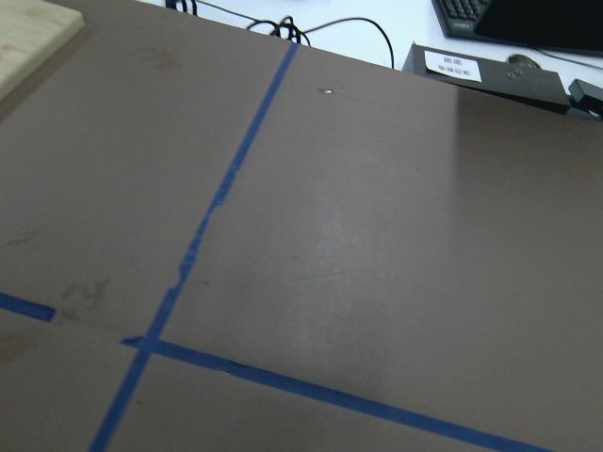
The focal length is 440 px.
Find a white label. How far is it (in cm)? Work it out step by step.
Position in the image: (459, 68)
Endpoints: (425, 60), (478, 71)
Apparent size = √((478 − 425)² + (71 − 60)²) = 54 px
Actual size ≈ 7.9 cm
Distance = focal length × actual size ÷ apparent size = 440 × 7.9 ÷ 54 = 64.4 cm
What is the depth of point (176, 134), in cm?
42.5
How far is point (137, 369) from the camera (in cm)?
29.8
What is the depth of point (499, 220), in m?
0.423
